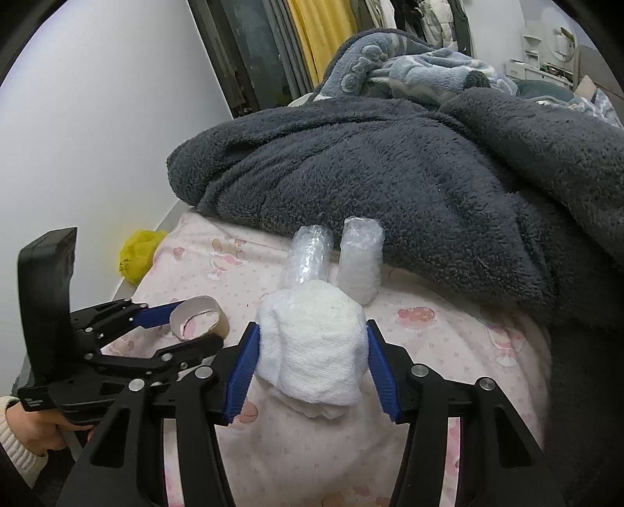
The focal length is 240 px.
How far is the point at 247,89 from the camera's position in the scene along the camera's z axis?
5.871ft

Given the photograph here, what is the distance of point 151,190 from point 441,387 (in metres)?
1.56

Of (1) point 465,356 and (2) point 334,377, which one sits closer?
(2) point 334,377

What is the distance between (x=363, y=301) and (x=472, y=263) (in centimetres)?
8.4

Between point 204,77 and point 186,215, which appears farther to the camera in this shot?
point 204,77

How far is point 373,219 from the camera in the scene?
0.16 m

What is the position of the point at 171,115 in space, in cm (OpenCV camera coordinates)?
(-98.2, -104.3, 123.7)

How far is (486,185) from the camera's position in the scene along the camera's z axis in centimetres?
13.2

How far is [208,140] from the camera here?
274 mm

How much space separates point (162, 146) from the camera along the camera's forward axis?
47.66 inches

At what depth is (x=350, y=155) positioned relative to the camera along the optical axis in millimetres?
198

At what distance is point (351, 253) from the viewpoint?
0.15 meters

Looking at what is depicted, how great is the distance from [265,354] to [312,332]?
0.087 feet

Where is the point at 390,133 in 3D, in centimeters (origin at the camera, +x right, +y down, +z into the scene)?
(7.7, -12.7, 20.2)

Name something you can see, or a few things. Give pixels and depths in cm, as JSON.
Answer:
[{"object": "soft white tissue wad", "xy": [312, 347], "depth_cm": 10.1}]

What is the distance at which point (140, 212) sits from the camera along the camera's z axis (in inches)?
42.96

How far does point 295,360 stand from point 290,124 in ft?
0.91

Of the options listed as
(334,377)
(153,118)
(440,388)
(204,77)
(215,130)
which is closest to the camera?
(440,388)
